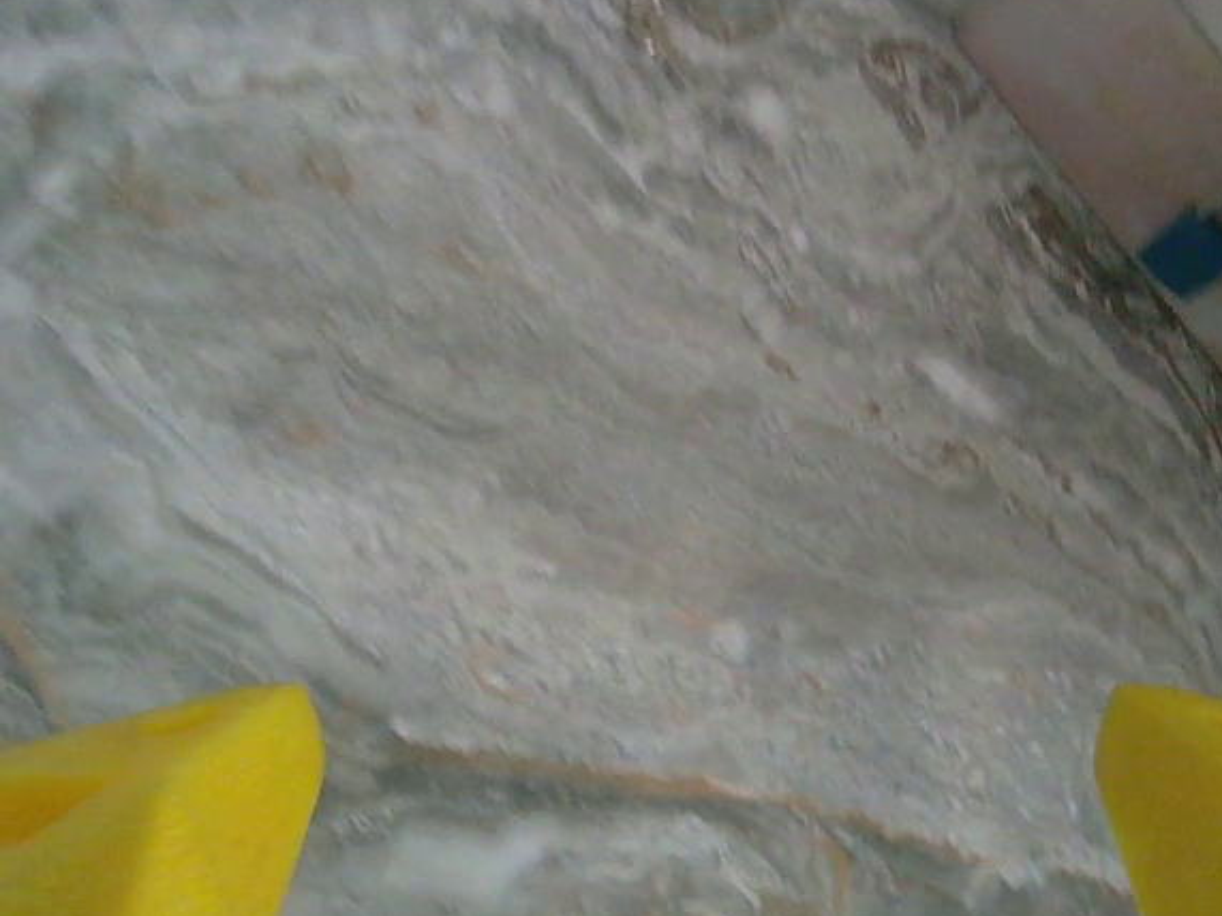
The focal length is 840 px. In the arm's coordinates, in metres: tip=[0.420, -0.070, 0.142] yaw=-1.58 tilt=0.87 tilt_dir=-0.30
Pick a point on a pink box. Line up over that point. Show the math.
Pink box: at (1163, 71)
Spot straight below the gripper: (540, 741)
Offset right in the picture ≈ 0.178 m
Offset up in the picture ≈ 0.204 m
Picture right, in the arm's axes = (cos(yaw), sin(yaw)) = (cos(-1.58), sin(-1.58)) = (-0.009, -1.000)
Picture up, in the arm's axes = (-sin(yaw), cos(yaw)) = (1.000, -0.009)
Move = offset right × picture right + offset up × picture up = 0.178 × (-0.009, -1.000) + 0.204 × (1.000, -0.009) = (0.202, -0.180) m
Target = tip + move = (0.420, -0.070) + (0.202, -0.180) = (0.622, -0.250) m
Distance to move = √(0.202² + (-0.180)²) = 0.271 m
Lined up already (within 0.02 m)? 0.271 ≥ 0.02, so no
